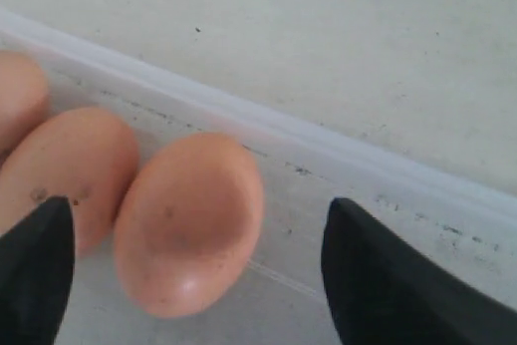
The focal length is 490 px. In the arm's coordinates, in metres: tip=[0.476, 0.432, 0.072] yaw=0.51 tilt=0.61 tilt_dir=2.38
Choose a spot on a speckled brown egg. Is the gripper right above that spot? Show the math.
Speckled brown egg: at (80, 157)
Spot straight below the gripper: (215, 228)
Offset right in the picture ≈ -0.043 m
Offset up in the picture ≈ 0.021 m
Picture right, in the arm's axes = (cos(yaw), sin(yaw)) = (cos(0.51), sin(0.51)) = (0.873, 0.488)
Picture up, in the arm's axes = (-sin(yaw), cos(yaw)) = (-0.488, 0.873)
Move = offset right · picture right + offset up · picture up = -0.043 · (0.873, 0.488) + 0.021 · (-0.488, 0.873) = (-0.048, -0.003) m
New position = tip + move = (0.476, 0.432) + (-0.048, -0.003) = (0.428, 0.429) m
Distance to move = √((-0.048)² + (-0.003)²) = 0.048 m
Lined up (within 0.02 m)? 0.048 ≥ 0.02, so no
